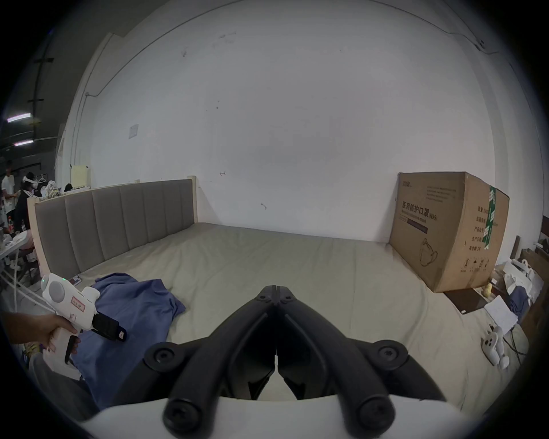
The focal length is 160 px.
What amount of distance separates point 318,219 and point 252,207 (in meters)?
0.475

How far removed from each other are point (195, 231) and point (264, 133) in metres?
0.824

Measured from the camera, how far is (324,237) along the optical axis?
1.035 metres

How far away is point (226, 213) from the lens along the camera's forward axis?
4.010 ft

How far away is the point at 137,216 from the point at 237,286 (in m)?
0.712

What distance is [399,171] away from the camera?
857mm

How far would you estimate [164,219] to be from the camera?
0.916 metres

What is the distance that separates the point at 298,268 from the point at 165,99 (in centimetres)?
192.3

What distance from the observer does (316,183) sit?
40.21 inches

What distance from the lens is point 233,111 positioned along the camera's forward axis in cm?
102.0

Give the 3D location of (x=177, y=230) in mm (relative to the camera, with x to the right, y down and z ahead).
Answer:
(-702, 79, 1045)

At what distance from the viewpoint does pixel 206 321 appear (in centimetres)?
35.0

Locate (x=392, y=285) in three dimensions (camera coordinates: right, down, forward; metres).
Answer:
(0.466, 0.260, 0.497)

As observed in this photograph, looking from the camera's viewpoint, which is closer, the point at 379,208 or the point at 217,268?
the point at 217,268

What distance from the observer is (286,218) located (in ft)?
3.673

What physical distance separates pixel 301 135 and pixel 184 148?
0.984m

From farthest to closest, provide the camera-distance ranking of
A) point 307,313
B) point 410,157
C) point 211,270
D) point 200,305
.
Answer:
point 410,157 → point 211,270 → point 200,305 → point 307,313

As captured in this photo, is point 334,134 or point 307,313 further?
point 334,134

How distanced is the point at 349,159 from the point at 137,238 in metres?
1.374

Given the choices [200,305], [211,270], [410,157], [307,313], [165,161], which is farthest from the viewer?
[165,161]

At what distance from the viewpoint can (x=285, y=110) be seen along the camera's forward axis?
0.944 m

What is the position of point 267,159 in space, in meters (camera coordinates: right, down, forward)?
(-0.047, -0.413, 1.055)
